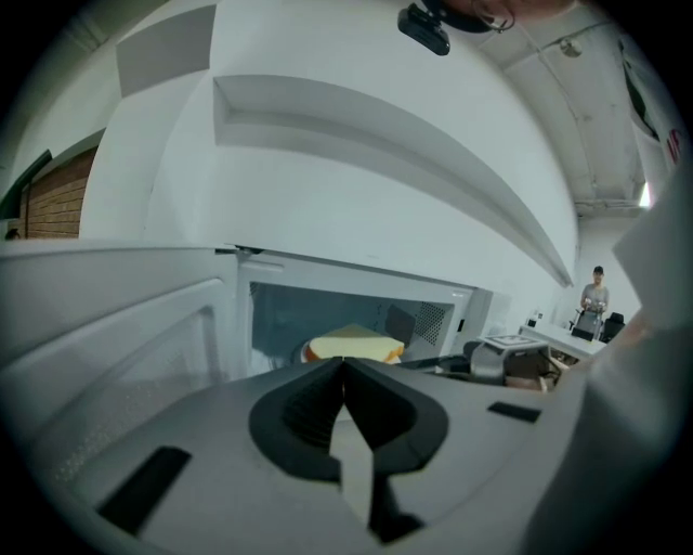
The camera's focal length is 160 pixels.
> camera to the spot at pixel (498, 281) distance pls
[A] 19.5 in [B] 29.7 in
B
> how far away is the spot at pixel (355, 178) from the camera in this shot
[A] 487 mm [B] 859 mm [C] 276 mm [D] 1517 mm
A
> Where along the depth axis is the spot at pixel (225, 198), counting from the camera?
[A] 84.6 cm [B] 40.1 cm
B
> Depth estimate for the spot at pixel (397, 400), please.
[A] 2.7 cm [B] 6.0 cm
B
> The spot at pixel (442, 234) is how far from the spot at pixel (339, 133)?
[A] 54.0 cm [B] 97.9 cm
A
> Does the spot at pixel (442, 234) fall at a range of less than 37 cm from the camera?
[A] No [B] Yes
A
